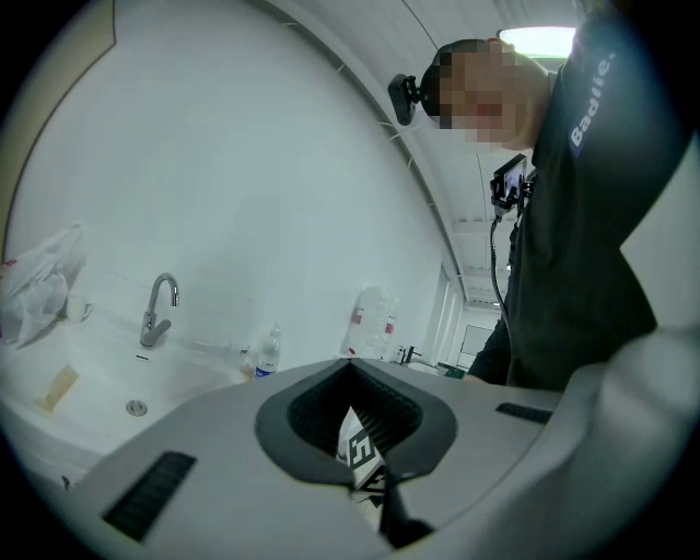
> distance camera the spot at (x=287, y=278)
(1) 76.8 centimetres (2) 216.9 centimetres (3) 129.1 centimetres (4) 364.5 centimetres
1
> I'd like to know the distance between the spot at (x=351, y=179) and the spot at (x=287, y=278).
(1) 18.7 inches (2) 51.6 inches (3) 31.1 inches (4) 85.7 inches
3
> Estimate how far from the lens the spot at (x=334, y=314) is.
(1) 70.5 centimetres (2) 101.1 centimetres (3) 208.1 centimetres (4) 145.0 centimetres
2
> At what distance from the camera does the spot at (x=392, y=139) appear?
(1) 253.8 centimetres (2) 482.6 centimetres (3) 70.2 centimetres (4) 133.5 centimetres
4
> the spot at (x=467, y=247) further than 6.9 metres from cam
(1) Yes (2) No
2
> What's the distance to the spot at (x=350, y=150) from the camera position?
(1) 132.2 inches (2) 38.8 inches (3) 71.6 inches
2
